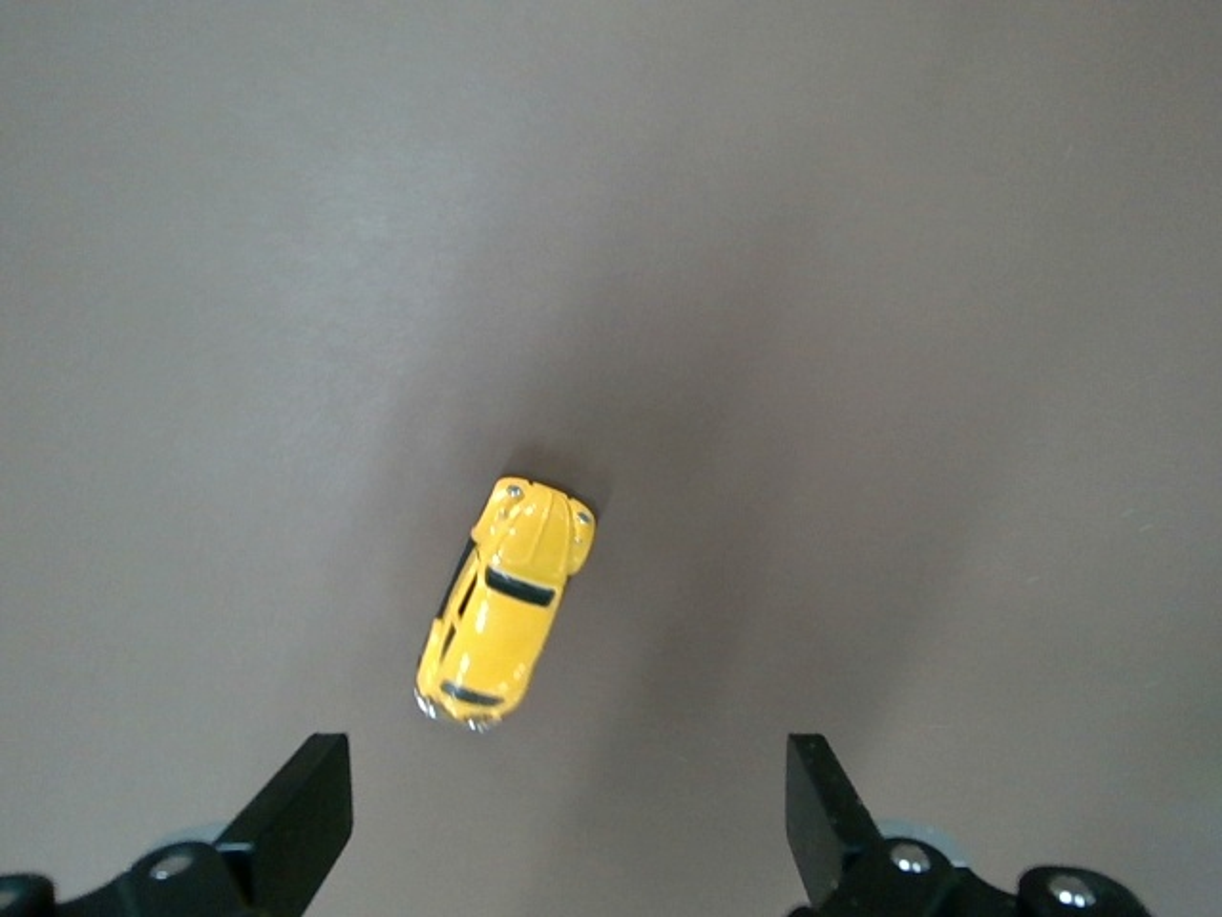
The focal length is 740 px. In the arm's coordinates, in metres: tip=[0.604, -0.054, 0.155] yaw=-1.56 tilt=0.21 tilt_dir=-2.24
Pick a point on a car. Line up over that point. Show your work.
Car: pixel (503, 600)
Spot straight below the gripper: (534, 546)
Gap right in the image ≈ -0.014 m
Gap up in the image ≈ -0.020 m
Image right, in the arm's axes = (cos(yaw), sin(yaw)) = (cos(-1.56), sin(-1.56)) = (0.011, -1.000)
Image up, in the arm's axes = (-sin(yaw), cos(yaw)) = (1.000, 0.011)
Move = gap right × image right + gap up × image up = -0.014 × (0.011, -1.000) + (-0.020) × (1.000, 0.011) = (-0.020, 0.014) m
Goal = tip + move = (0.604, -0.054) + (-0.020, 0.014) = (0.584, -0.040) m
Length of the move = √((-0.020)² + 0.014²) = 0.024 m
Lined up already (within 0.02 m)? 0.024 ≥ 0.02, so no
